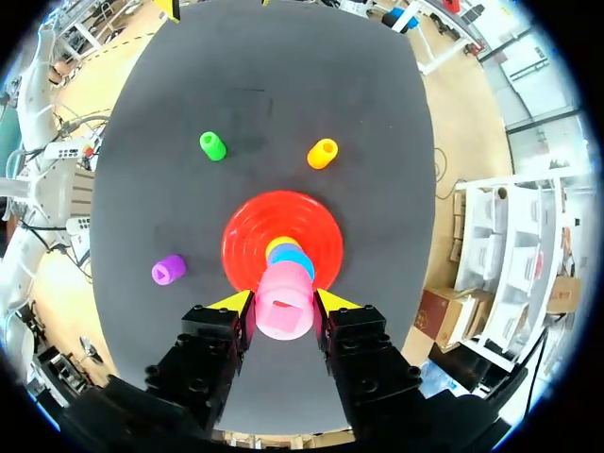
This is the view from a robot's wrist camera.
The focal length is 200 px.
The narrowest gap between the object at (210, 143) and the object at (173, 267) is 5.9 inches.
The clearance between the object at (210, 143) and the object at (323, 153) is 4.6 inches.
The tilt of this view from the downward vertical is 9°.
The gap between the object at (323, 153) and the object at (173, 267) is 9.2 inches.
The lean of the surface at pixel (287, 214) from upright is 89°.
